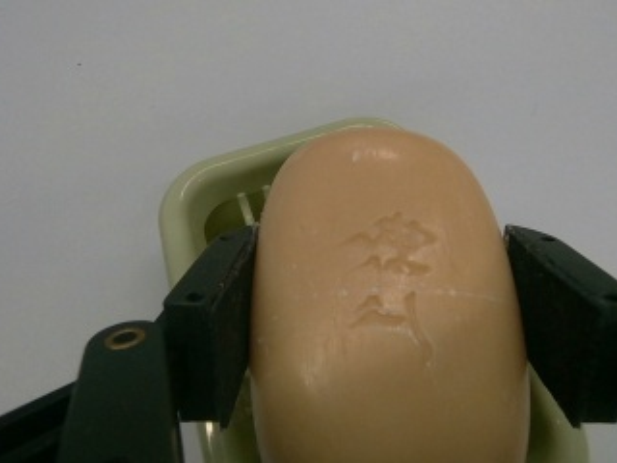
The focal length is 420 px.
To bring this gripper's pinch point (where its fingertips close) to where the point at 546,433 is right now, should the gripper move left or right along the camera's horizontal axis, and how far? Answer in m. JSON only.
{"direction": "right", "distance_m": 0.038}

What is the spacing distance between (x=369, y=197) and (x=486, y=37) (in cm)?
16.6

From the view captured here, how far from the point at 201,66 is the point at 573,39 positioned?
183 mm

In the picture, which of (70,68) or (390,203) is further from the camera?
(70,68)

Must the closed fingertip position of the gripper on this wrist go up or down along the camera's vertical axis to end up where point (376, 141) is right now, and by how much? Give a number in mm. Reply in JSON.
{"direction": "up", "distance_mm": 28}

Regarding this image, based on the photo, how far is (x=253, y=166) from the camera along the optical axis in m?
0.139

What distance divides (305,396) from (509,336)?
40 millimetres

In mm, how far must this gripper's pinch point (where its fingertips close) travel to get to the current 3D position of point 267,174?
50

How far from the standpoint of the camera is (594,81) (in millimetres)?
183

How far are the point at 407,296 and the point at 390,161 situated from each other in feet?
0.101

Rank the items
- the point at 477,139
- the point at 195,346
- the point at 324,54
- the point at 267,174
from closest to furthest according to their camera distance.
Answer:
the point at 195,346, the point at 267,174, the point at 477,139, the point at 324,54

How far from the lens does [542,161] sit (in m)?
0.165

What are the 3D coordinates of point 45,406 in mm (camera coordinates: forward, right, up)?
(66, -40, -26)

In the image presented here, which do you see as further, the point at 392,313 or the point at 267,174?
the point at 267,174

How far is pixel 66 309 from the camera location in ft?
0.495

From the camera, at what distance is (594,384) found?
66 millimetres

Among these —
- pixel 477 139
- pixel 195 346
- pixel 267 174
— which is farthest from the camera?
pixel 477 139

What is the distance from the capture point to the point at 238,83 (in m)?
0.198

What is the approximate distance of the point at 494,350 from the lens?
0.074 meters

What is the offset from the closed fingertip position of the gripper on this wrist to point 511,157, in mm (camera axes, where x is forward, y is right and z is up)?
(55, 67, 38)

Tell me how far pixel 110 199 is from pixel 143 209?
0.049 ft

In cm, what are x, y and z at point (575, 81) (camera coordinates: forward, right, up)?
(18.4, 12.3, 6.9)

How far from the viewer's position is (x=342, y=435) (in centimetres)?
6.8

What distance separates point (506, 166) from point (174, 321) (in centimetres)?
14.5

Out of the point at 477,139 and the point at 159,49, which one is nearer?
the point at 477,139

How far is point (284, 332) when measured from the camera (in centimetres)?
7.7

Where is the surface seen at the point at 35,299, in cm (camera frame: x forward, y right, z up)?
(15.4, -9.6, -2.4)
